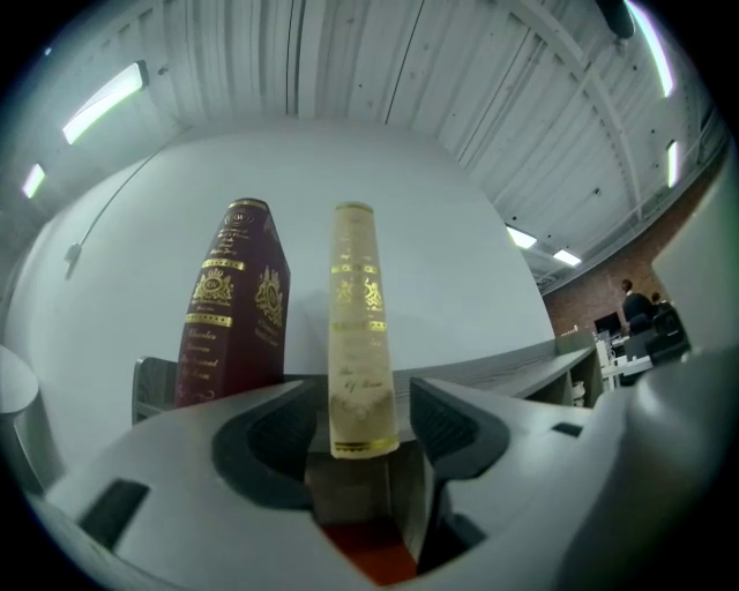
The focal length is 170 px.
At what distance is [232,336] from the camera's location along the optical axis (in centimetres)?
10.9

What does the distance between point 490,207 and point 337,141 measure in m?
0.772

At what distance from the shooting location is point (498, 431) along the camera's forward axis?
0.043 metres

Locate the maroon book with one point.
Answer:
[232, 306]

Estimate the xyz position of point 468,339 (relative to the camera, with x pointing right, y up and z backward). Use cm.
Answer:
(21.0, -9.5, -33.8)

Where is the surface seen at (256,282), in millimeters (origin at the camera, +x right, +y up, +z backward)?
(-110, 13, -153)

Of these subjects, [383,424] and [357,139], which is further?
[357,139]

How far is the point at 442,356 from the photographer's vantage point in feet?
1.022

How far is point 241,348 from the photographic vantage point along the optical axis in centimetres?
12.0

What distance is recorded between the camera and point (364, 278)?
138 millimetres

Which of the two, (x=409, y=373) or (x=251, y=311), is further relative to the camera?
(x=409, y=373)

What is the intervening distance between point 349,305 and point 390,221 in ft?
1.275

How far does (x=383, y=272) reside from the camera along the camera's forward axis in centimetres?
36.7

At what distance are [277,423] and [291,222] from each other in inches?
16.19

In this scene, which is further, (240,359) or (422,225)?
(422,225)

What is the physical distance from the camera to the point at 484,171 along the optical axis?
1.362 m

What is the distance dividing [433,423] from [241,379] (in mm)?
141

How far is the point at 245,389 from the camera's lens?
0.115 m
